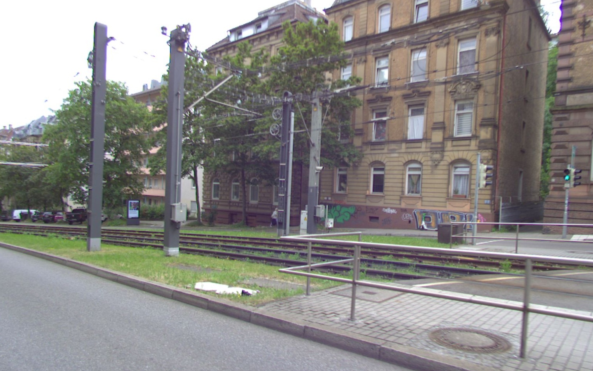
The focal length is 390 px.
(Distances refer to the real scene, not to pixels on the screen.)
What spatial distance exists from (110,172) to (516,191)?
35.9 metres

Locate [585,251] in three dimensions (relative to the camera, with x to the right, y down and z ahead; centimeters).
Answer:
(969, 214, 1268)

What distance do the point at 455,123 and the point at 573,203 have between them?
7574 mm

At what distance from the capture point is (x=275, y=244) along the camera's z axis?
55.3 ft

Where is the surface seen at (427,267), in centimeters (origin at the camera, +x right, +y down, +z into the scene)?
(309, 186, 900)

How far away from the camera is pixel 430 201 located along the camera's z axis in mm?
23898

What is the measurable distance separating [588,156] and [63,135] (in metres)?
40.2

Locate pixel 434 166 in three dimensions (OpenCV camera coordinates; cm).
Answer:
(854, -115, 2377)

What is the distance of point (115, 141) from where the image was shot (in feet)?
130

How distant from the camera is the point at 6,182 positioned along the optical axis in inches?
2464

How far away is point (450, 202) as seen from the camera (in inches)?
905

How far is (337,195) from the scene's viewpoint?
28582 millimetres

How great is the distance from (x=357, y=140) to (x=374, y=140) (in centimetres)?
118

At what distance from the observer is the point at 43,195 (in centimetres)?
5025

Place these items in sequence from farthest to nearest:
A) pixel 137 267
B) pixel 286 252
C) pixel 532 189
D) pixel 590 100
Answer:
1. pixel 532 189
2. pixel 590 100
3. pixel 286 252
4. pixel 137 267

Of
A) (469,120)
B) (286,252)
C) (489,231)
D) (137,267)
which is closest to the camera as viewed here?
(137,267)

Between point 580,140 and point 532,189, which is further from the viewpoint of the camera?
point 532,189

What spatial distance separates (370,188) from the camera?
2699cm

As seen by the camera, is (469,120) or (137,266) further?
(469,120)

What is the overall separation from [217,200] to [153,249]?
24.5 metres

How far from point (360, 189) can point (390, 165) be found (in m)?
2.75

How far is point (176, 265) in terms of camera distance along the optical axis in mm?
10041

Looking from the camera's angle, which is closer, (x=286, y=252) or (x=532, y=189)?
(x=286, y=252)
